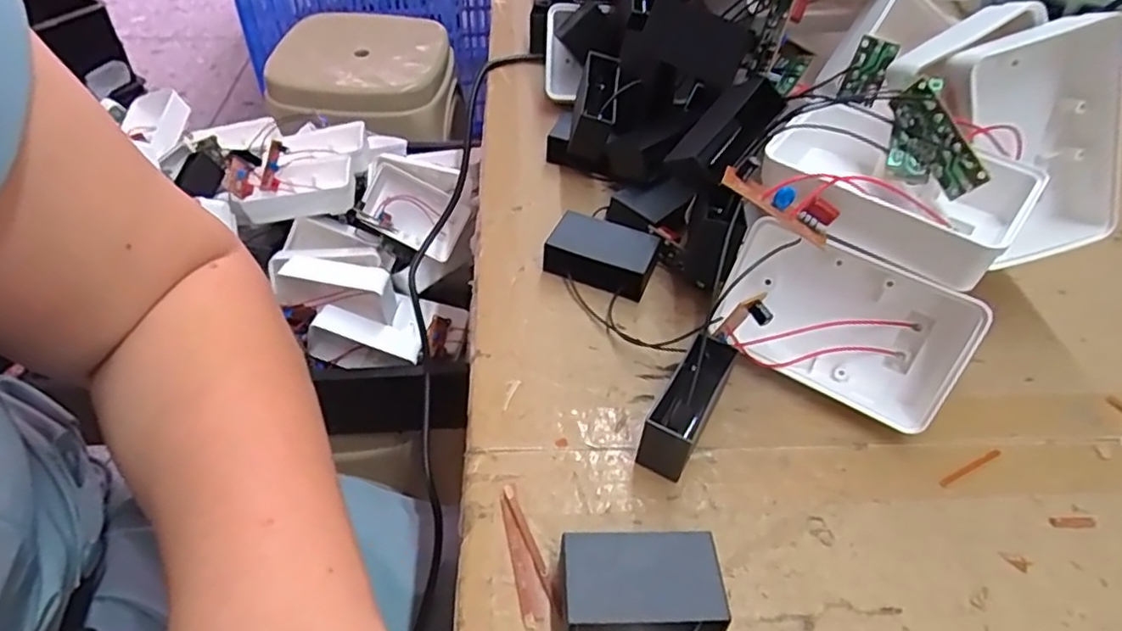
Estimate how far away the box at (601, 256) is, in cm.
31.1
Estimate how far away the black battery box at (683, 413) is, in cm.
25.1
